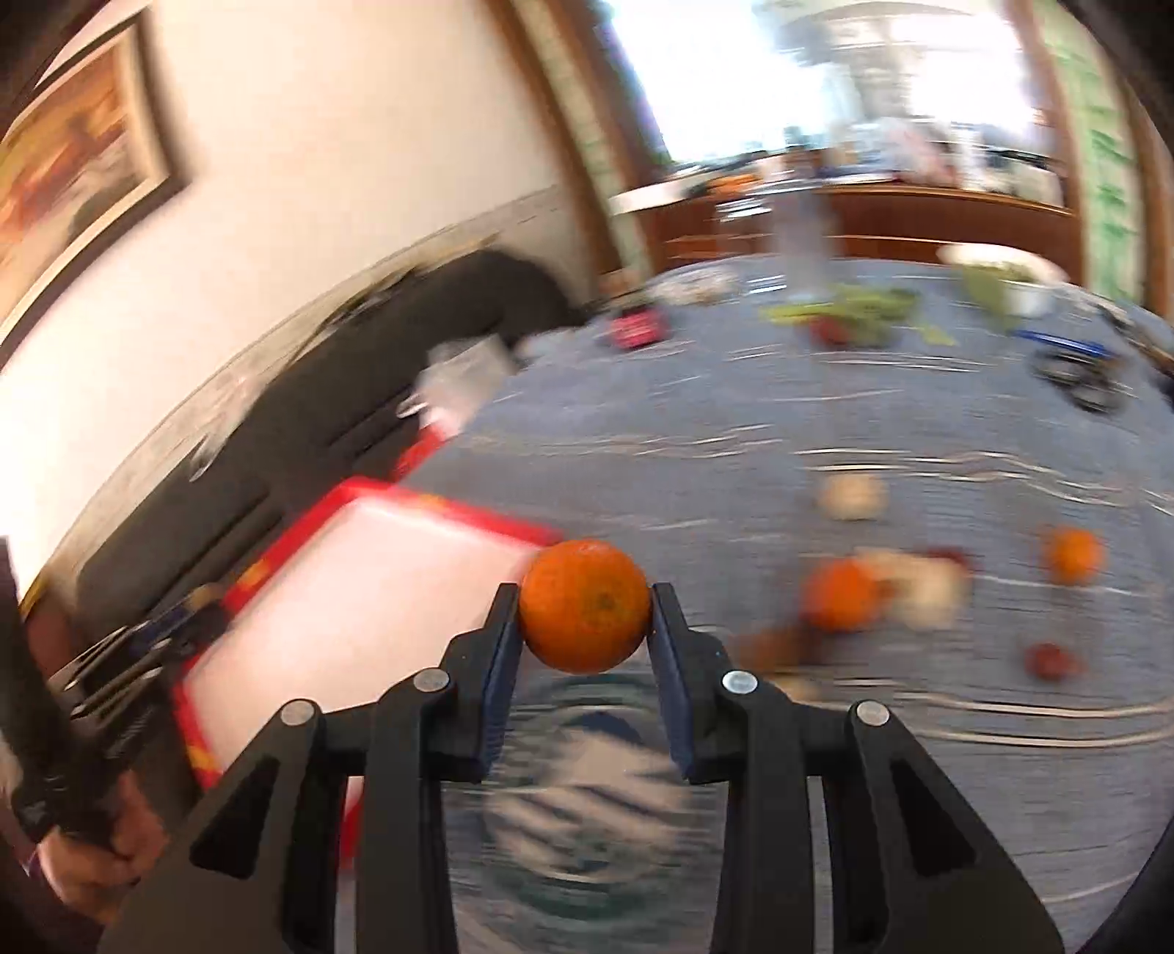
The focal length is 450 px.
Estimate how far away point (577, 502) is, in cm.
31.7
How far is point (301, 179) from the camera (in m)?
0.935
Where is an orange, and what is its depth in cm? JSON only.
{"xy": [585, 604], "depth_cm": 10.4}
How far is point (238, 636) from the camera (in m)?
0.292
